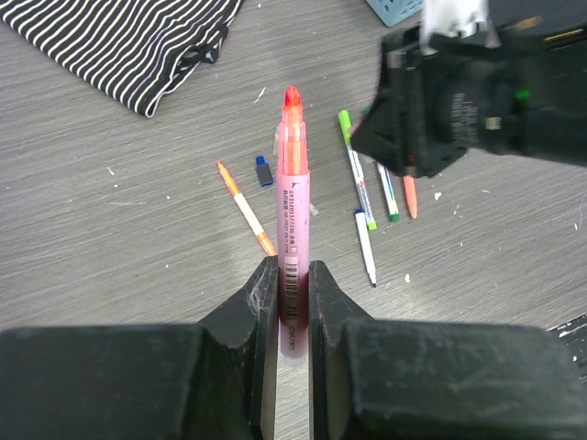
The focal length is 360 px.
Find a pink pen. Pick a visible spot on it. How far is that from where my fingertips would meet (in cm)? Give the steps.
Where the fingertips would meet: at (288, 262), depth ≈ 14.9 cm
Pink pen: at (292, 162), depth ≈ 10.9 cm
Forward = object depth - fingertip depth = 10.9 - 14.9 = -4.0 cm
Right of the fingertips ≈ 0.2 cm
Down from the fingertips ≈ -3.5 cm
Straight-line distance = √(forward² + right² + down²) = √((-4.0)² + 0.2² + (-3.5)²) = 5.3 cm
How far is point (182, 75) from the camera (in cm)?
40.6
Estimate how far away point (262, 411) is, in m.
0.083
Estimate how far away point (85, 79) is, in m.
0.386
